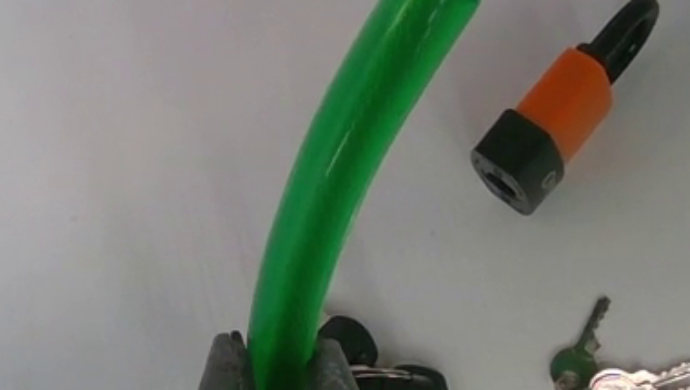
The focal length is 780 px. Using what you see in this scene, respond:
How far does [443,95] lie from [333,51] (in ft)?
0.16

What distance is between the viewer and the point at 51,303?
1.078 feet

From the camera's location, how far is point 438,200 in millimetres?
279

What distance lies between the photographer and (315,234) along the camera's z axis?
117 mm

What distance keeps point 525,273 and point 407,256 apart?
4.1 centimetres

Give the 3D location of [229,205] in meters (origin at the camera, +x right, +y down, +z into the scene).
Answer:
(-0.046, 0.005, 0.308)

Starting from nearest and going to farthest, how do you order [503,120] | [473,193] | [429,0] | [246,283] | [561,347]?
[429,0] → [503,120] → [561,347] → [473,193] → [246,283]

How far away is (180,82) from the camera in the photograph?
1.070 ft

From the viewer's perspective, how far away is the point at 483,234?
0.890 feet

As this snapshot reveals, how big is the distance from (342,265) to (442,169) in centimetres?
5.0

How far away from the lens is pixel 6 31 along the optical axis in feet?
1.20

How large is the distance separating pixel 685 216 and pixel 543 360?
0.207 feet

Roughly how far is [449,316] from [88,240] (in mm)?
158

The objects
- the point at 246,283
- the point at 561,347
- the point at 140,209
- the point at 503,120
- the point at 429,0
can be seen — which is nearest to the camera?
the point at 429,0

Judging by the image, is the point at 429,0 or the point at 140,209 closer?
the point at 429,0

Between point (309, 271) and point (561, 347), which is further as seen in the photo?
point (561, 347)

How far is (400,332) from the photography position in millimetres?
274

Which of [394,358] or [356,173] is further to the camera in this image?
[394,358]

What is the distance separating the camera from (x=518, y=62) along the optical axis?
279mm

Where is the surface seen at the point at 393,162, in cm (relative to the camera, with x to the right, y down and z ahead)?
(1.7, -1.1, 28.8)

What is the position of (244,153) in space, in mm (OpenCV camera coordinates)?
(-40, -16, 309)

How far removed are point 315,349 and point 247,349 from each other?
0.037 ft

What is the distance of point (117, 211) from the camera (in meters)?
0.33
